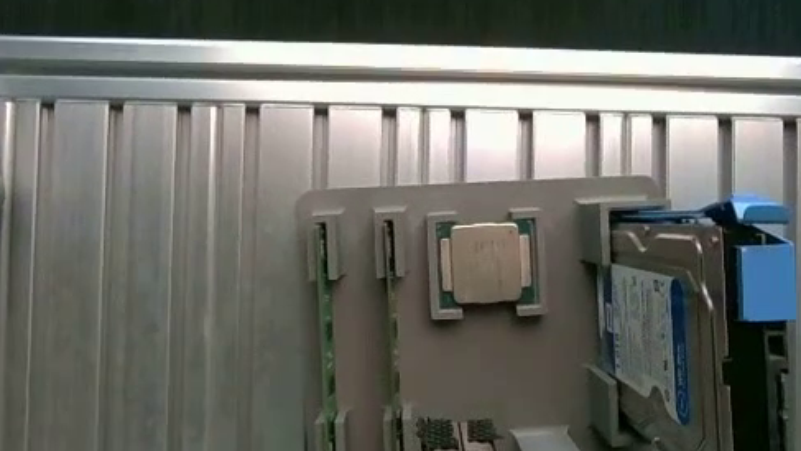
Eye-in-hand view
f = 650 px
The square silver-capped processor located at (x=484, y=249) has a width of 3.8 cm.
